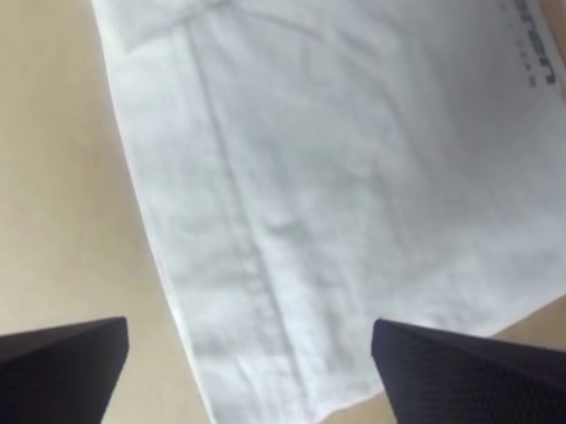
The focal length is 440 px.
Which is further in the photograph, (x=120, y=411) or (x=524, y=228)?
(x=524, y=228)

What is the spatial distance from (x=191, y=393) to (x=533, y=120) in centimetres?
17.0

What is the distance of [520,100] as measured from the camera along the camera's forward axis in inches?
6.34

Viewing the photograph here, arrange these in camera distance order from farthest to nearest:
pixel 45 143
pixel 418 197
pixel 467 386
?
pixel 418 197
pixel 45 143
pixel 467 386

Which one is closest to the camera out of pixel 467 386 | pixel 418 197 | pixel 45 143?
pixel 467 386

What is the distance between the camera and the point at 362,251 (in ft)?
0.486

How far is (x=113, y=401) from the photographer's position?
0.438 feet

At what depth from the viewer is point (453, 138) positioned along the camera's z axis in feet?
0.508

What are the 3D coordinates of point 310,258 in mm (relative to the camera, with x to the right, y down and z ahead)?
(9, 15, 145)

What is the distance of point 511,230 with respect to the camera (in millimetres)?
159

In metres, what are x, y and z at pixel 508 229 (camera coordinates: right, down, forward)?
(0.089, 0.006, 0.158)

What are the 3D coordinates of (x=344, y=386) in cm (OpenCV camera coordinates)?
(2.2, 6.1, 14.7)

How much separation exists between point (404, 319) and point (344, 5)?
115 mm

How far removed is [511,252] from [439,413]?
100mm

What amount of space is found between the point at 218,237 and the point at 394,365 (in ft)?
0.224

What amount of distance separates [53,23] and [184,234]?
0.295ft

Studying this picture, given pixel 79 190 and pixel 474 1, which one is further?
pixel 474 1

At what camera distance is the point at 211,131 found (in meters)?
0.141

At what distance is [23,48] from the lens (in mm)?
130

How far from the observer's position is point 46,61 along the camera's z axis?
0.433 ft

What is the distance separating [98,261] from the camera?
0.134 metres

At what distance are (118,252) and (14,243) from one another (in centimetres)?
3.8
